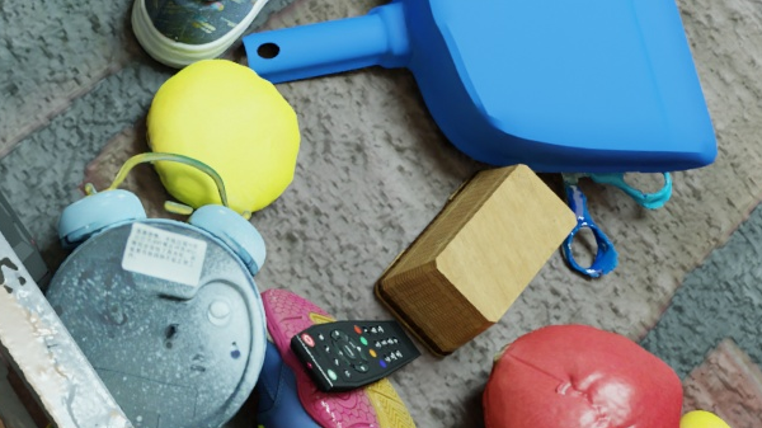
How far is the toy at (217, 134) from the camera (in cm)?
67.7
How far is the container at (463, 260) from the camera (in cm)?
68.7
